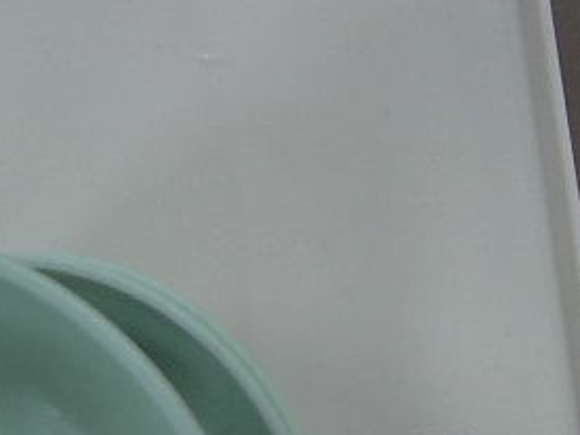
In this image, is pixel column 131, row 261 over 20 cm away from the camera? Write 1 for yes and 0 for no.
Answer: 1
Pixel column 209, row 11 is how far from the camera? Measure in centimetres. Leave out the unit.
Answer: 27.5
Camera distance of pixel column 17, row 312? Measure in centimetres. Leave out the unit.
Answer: 20.5
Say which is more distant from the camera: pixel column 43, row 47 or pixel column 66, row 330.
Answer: pixel column 43, row 47
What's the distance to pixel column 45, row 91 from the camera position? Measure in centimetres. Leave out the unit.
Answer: 28.1
